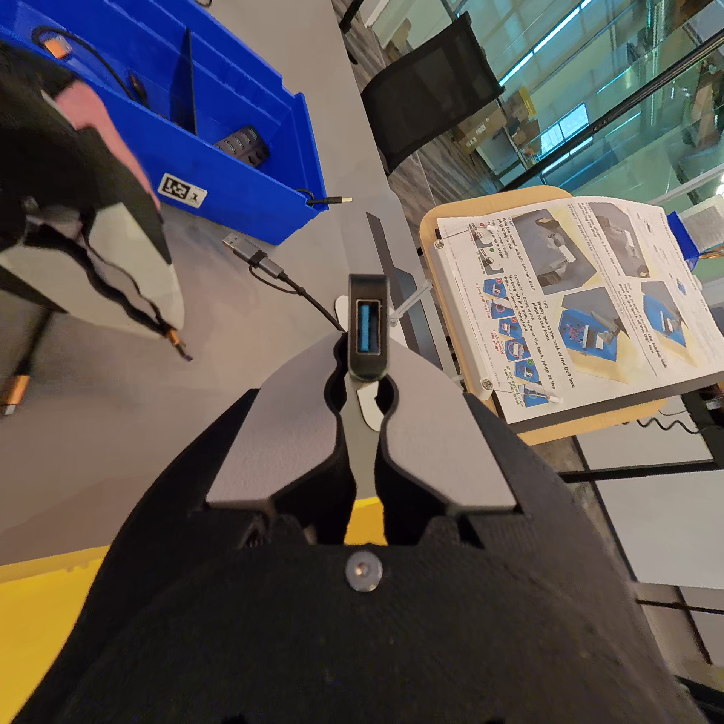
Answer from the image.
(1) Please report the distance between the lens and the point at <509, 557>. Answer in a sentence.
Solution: The distance from the camera to the point at <509, 557> is 55 mm.
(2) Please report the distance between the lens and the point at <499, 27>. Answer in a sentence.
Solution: The distance from the camera to the point at <499, 27> is 4383 mm.
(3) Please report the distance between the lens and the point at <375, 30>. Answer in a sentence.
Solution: The distance from the camera to the point at <375, 30> is 4028 mm.
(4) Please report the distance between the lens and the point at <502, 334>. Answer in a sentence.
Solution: The distance from the camera to the point at <502, 334> is 379 mm.
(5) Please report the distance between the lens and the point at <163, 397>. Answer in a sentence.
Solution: The distance from the camera to the point at <163, 397> is 273 mm.
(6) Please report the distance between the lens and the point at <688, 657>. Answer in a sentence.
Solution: The distance from the camera to the point at <688, 657> is 3807 mm.
